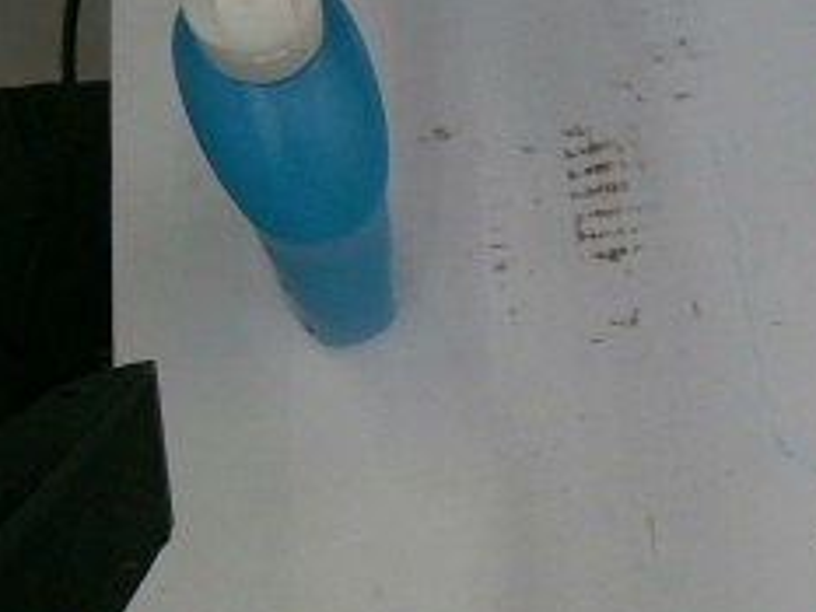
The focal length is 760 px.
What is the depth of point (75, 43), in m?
1.037
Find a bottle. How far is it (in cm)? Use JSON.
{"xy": [278, 89], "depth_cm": 19.2}
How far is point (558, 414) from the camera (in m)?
0.351
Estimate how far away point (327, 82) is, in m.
0.196
